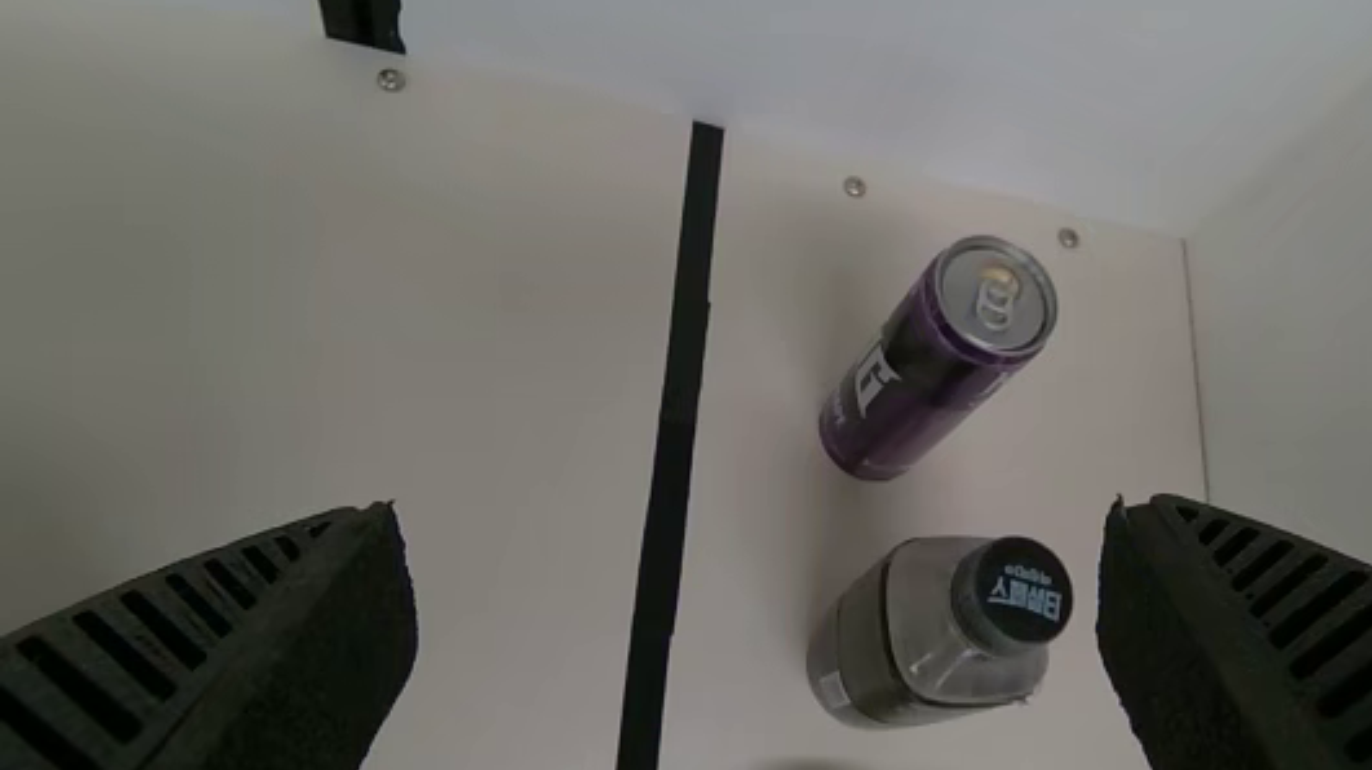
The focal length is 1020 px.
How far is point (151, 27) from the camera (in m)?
0.500
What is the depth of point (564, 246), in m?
0.525
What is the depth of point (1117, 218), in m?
0.644
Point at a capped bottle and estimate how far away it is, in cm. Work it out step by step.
Location: (936, 634)
Edges: (939, 538), (939, 719)
Size in the image = 719 − 538 = 181 px
True size ≈ 7.0 cm
Depth = focal length × true size ÷ size in the image = 1020 × 7.0 ÷ 181 = 39.4 cm
